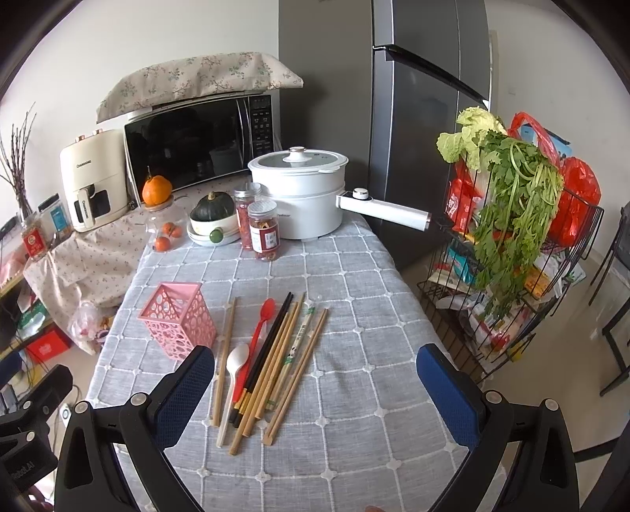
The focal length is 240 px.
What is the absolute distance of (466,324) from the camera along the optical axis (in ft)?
1.455

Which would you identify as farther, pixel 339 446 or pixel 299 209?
pixel 299 209

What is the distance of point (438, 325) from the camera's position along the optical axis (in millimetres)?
529

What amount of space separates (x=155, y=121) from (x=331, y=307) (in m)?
0.637

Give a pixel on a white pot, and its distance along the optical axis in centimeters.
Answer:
(299,189), 46.7 centimeters

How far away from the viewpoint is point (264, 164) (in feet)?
1.623

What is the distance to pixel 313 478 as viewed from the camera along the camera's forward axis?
0.634 feet

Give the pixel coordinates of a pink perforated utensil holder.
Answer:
[177, 319]

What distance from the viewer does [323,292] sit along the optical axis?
1.410 feet

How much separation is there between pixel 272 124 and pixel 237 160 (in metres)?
0.158

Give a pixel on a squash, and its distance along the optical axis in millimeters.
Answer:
[213,206], 515 millimeters

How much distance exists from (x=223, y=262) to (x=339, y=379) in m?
0.352

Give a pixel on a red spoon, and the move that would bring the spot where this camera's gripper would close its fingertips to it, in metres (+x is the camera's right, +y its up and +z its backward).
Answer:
(258, 335), offset (-0.088, -0.050, -0.218)

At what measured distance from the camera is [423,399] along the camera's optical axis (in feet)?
0.857

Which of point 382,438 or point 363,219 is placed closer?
point 382,438

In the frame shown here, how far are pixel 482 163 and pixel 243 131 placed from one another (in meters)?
0.618

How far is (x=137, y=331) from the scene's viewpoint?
345mm

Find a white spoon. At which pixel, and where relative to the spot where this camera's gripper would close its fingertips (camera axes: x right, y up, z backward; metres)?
(232, 378), offset (-0.114, -0.100, -0.164)

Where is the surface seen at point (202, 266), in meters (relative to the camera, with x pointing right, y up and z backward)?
(-0.249, 0.023, -0.488)

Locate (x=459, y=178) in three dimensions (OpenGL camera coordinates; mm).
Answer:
(273, 188, -379)

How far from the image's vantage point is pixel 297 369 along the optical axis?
1.014ft

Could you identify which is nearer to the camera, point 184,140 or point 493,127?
point 493,127
